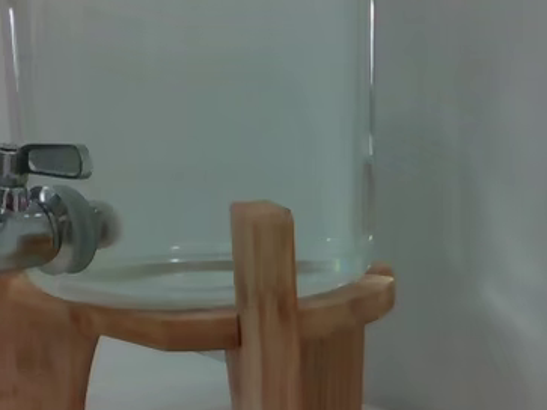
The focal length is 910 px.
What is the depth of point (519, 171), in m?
0.445
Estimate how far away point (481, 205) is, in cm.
46.4
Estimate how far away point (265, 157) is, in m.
0.336
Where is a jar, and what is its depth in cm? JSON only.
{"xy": [190, 35], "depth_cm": 32.1}
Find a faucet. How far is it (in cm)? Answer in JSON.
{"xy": [47, 229], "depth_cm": 32.8}
